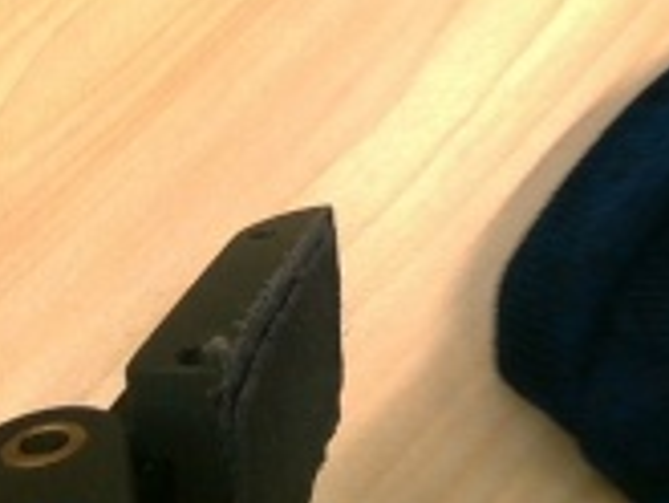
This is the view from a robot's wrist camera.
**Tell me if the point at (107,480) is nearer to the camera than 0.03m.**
No.

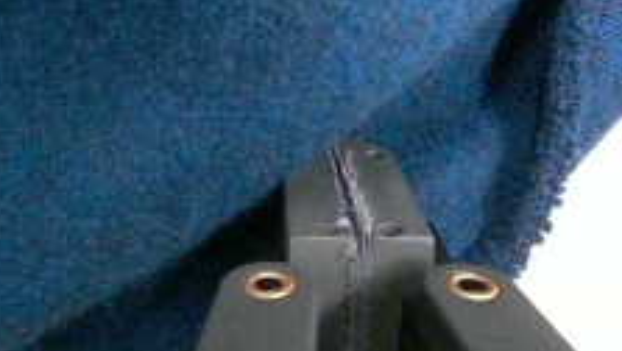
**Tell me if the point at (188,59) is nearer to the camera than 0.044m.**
No.

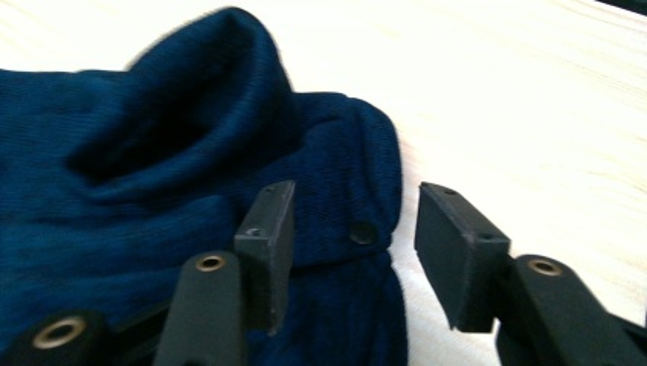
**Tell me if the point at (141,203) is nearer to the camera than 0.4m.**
Yes.

